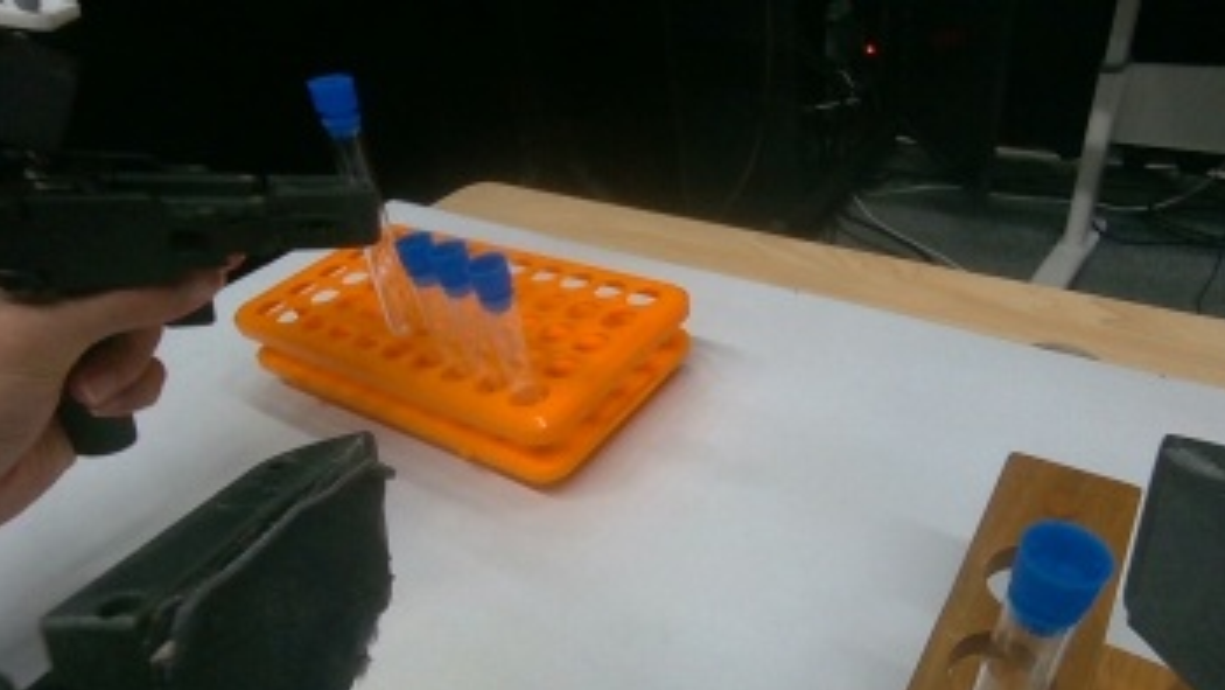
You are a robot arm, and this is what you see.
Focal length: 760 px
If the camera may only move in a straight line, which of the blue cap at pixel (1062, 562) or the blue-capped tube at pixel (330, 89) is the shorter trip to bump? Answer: the blue cap
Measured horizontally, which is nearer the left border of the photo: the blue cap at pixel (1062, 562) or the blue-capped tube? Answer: the blue-capped tube
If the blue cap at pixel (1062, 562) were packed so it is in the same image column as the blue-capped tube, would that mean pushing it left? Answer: yes
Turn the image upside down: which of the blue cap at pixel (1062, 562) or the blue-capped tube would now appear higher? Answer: the blue cap
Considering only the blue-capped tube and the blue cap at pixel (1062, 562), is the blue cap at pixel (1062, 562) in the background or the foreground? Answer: the foreground
